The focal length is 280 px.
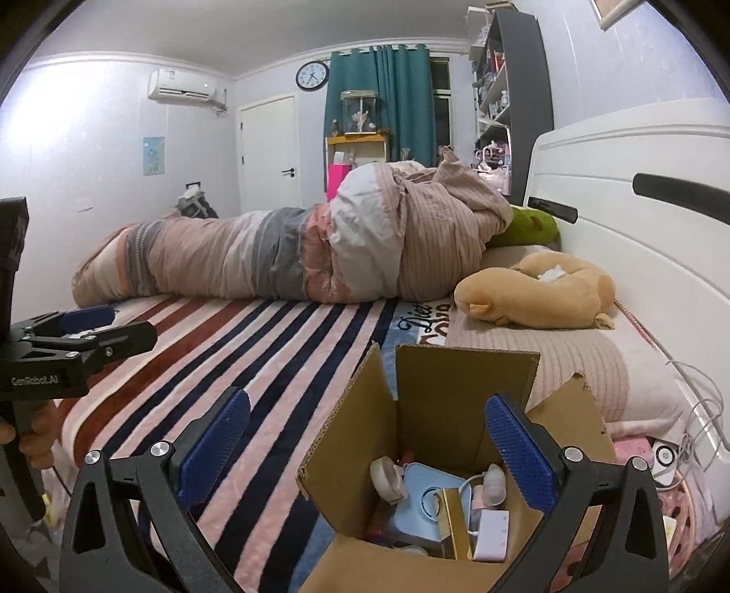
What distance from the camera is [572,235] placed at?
70.9cm

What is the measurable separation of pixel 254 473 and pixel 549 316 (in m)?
0.50

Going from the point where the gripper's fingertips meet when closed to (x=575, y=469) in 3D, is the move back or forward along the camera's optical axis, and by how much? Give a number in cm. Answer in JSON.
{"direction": "back", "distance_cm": 7.6}

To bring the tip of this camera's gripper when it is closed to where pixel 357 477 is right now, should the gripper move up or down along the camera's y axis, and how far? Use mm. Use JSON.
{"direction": "down", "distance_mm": 94}

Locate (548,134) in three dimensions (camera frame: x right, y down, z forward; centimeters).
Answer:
(80.3, -77.6, 85.0)

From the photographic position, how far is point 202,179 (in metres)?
2.54

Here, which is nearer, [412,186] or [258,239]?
[412,186]

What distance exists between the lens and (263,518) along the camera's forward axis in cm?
23.6

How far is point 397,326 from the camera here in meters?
0.63

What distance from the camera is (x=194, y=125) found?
7.201 feet

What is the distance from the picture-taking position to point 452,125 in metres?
2.37

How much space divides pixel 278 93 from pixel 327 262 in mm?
3253

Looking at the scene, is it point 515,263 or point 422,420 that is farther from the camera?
point 515,263

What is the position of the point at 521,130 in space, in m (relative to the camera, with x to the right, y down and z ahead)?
(0.801, -0.926, 1.053)

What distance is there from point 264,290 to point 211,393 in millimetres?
377

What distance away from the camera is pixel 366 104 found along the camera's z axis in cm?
227.5

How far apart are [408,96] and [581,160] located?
2391 millimetres

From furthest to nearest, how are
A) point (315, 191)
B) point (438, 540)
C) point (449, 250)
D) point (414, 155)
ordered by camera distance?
point (315, 191), point (414, 155), point (449, 250), point (438, 540)

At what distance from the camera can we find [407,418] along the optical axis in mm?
277

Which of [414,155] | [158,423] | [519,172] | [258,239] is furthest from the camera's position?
[414,155]

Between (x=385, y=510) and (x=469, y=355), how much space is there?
16.9 centimetres

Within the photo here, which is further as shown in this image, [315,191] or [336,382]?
[315,191]

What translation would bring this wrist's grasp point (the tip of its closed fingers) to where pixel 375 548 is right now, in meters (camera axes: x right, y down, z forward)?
(0.005, 0.117, 0.004)

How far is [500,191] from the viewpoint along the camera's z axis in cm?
128.3

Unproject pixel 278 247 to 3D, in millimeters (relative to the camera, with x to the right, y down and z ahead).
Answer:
(-226, -166, 693)

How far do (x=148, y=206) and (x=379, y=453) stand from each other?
289.4cm

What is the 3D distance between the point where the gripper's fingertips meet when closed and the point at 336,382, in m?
0.35
